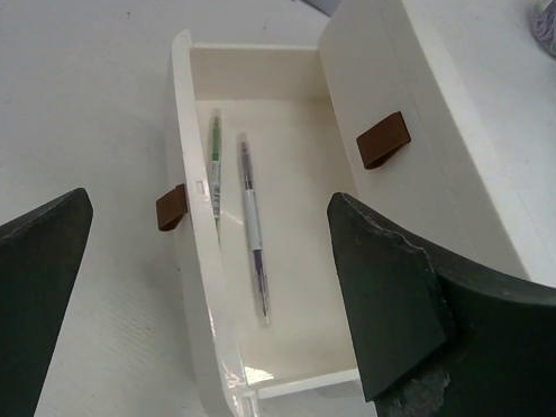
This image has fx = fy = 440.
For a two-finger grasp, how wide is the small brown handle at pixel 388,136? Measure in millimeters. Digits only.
21

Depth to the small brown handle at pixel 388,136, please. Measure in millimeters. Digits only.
255

